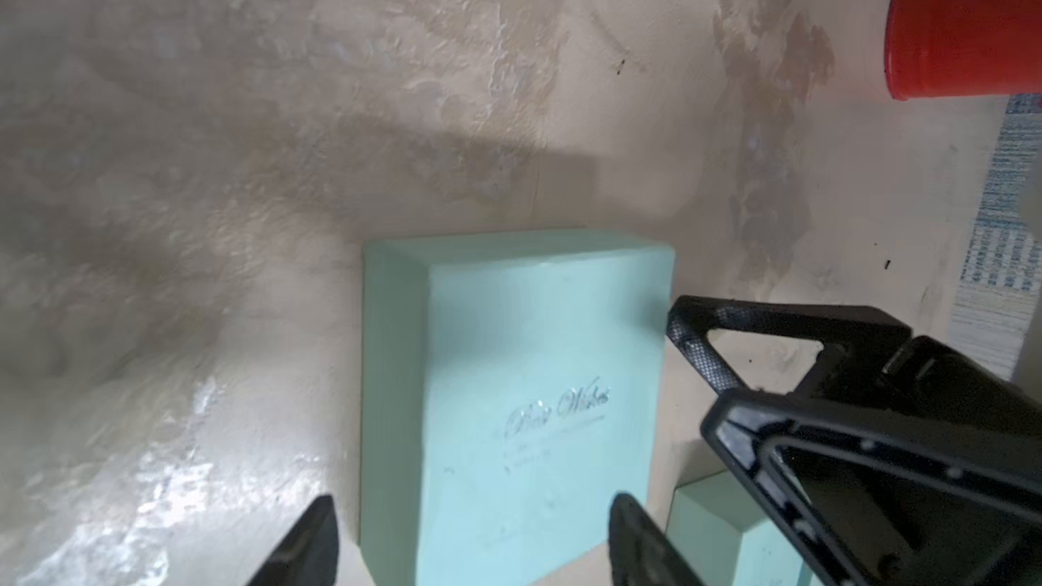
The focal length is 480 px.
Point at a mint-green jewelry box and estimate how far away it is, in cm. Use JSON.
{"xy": [511, 392], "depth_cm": 11.7}
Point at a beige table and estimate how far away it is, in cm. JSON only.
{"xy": [114, 127], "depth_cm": 9.5}
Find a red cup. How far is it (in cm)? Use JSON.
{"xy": [1024, 24], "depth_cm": 25.7}
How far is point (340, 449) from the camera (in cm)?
13.4
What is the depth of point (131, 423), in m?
0.10
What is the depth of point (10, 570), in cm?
9.7
